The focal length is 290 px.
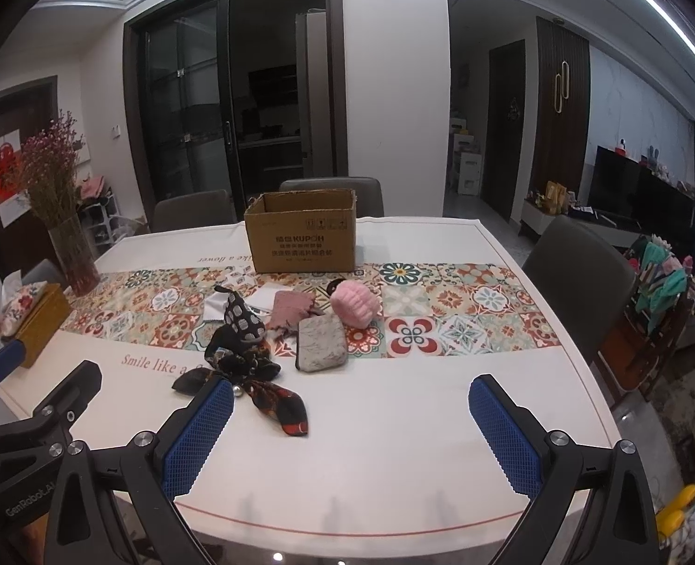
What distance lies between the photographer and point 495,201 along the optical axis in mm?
3050

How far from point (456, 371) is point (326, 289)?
0.951ft

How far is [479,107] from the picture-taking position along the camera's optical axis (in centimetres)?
300.2

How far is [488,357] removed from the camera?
0.414 metres

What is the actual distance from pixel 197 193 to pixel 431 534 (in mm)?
1173

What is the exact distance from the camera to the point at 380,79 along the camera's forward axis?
1.292 m

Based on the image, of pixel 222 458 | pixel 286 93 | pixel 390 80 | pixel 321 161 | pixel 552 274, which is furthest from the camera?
pixel 286 93

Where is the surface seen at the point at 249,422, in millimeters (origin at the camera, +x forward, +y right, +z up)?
(338, -133, -187)

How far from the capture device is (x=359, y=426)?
33.4 centimetres

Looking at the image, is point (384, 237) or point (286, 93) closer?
point (384, 237)

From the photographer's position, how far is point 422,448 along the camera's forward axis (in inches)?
11.83

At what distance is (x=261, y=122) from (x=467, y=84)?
2.966 m

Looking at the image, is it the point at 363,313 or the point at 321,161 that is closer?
the point at 363,313

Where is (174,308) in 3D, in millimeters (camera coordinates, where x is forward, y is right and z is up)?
(550, -384, -54)

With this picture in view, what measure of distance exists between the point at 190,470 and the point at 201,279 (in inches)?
25.99

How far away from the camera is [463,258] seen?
0.678 m

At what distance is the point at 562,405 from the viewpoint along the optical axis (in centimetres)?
31.4

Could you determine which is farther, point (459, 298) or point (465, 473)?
point (459, 298)

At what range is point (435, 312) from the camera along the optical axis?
0.514 meters

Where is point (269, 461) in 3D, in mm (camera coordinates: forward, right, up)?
(291, -97, -218)

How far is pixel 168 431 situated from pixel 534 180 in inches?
117.39

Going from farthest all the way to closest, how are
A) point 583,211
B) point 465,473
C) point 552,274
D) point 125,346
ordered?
point 583,211, point 552,274, point 125,346, point 465,473

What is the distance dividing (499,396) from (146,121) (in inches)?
93.96
